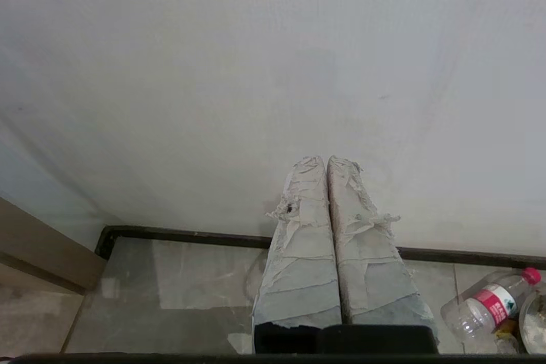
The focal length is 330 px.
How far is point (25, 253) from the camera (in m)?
0.58
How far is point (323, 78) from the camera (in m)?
0.35
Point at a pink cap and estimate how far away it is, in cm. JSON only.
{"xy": [531, 276], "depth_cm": 68.7}
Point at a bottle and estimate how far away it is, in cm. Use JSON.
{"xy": [486, 309], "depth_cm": 64.2}
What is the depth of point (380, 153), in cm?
44.9
